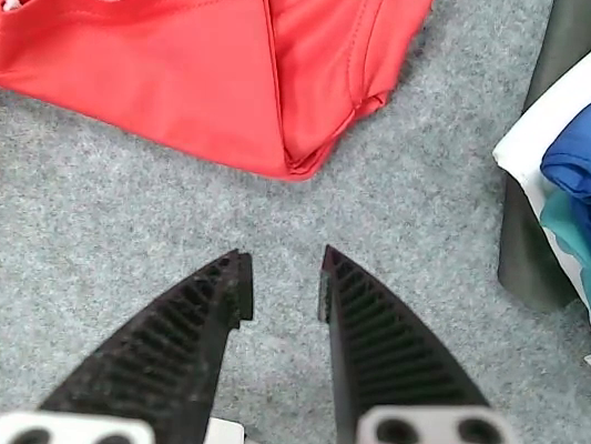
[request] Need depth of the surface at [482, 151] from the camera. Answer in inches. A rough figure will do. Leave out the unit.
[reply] 10
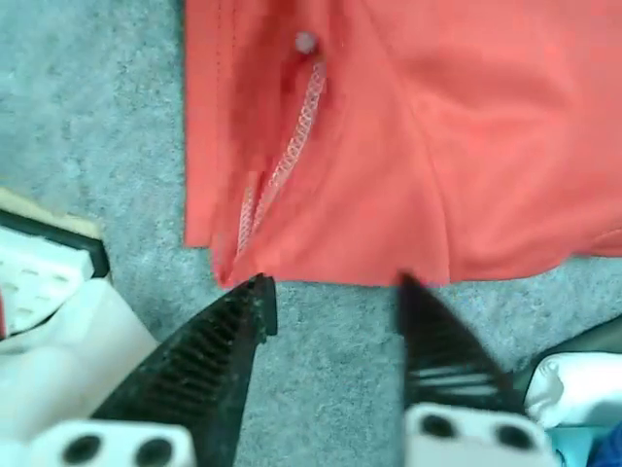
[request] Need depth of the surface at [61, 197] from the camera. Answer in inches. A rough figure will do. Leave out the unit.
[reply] 6
